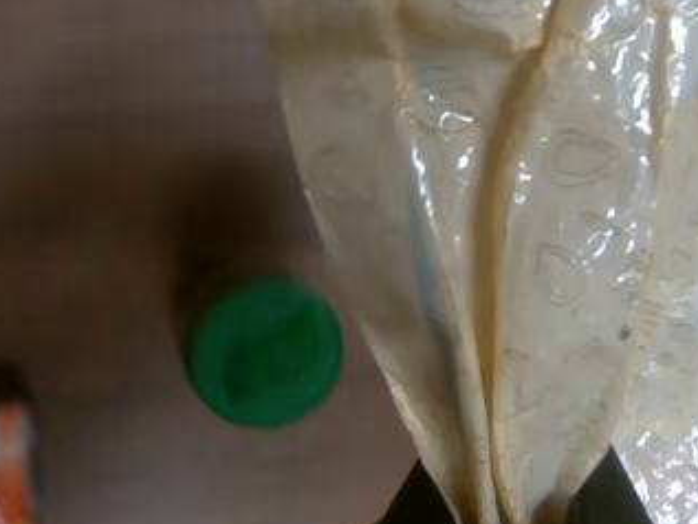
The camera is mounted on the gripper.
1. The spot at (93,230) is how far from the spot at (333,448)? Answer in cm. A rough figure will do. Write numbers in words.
Eighteen centimetres.
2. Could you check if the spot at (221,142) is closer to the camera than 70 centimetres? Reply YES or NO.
YES.
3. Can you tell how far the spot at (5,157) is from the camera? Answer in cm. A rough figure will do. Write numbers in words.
Thirty-eight centimetres.
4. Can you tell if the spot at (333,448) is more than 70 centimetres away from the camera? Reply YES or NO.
NO.
